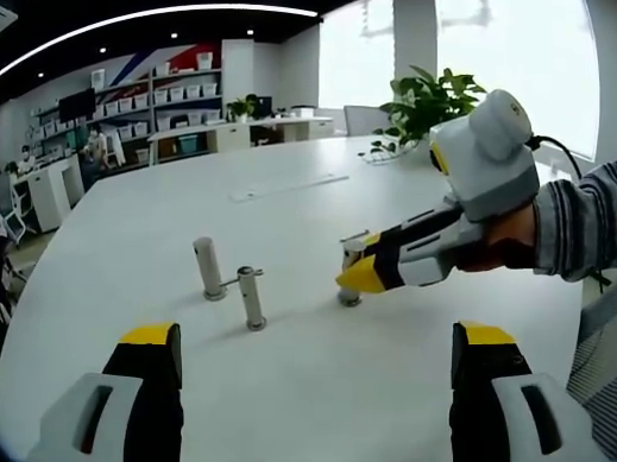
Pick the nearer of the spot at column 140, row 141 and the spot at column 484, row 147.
spot at column 484, row 147
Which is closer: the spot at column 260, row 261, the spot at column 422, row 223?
spot at column 422, row 223
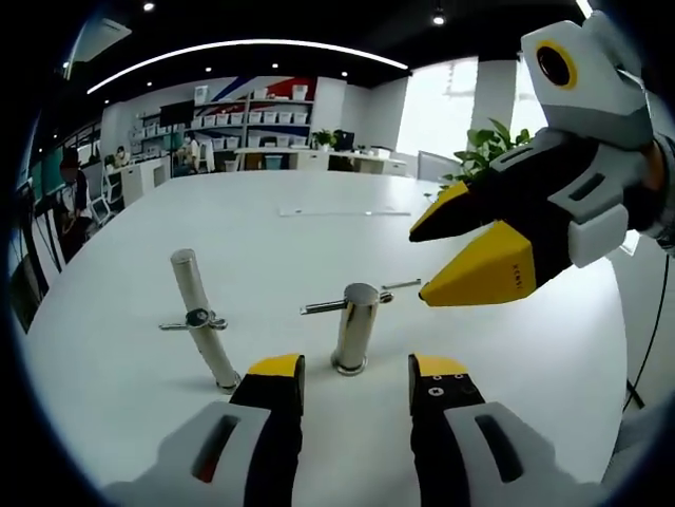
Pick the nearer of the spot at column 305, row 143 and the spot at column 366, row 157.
spot at column 366, row 157
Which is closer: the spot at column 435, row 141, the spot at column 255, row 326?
spot at column 255, row 326
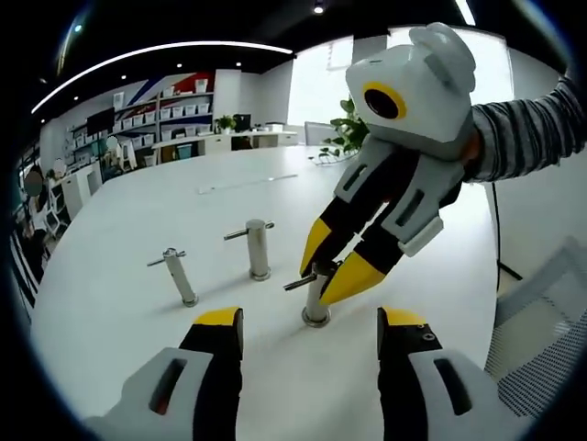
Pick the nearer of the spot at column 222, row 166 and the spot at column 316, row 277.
spot at column 316, row 277
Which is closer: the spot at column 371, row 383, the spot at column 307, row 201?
spot at column 371, row 383
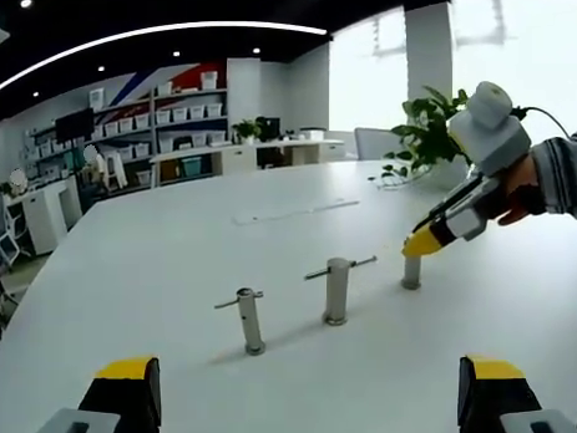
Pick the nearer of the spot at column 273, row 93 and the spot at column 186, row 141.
spot at column 186, row 141
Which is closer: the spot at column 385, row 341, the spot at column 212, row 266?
spot at column 385, row 341
